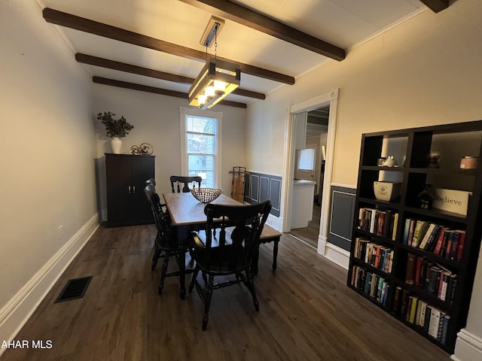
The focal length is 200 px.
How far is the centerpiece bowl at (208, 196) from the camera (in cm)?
240.2
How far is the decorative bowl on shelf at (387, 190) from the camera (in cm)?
183.9
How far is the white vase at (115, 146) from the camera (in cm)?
360.7
